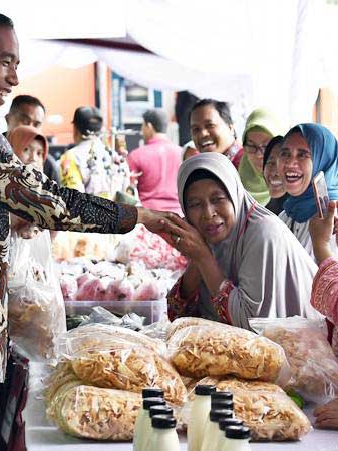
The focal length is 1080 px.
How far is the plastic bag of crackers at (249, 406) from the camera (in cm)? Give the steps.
Edge pixels: (197, 383), (310, 429)
Physical size ≈ 28.9 cm
Size in pixels = √((310 - 197)² + (429 - 383)²) = 122 px
Distance from the camera = focal length × physical size / size in pixels = 1080 × 28.9 / 122 = 255.8 cm
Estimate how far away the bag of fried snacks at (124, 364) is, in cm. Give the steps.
Edge pixels: (61, 348), (180, 376)
Physical size ≈ 30.8 cm
Size in pixels = √((180 - 61)² + (376 - 348)²) = 122 px
Distance from the camera = focal length × physical size / size in pixels = 1080 × 30.8 / 122 = 272.7 cm
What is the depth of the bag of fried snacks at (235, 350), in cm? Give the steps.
Edge pixels: (167, 346), (284, 352)
Physical size ≈ 30.6 cm
Size in pixels = √((284 - 167)² + (352 - 346)²) = 117 px
Distance from the camera = focal length × physical size / size in pixels = 1080 × 30.6 / 117 = 282.5 cm
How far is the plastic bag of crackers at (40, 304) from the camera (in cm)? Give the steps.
Edge pixels: (38, 230), (46, 362)
Physical size ≈ 39.4 cm
Size in pixels = √((46 - 38)² + (362 - 230)²) = 132 px
Distance from the camera = focal length × physical size / size in pixels = 1080 × 39.4 / 132 = 322.4 cm
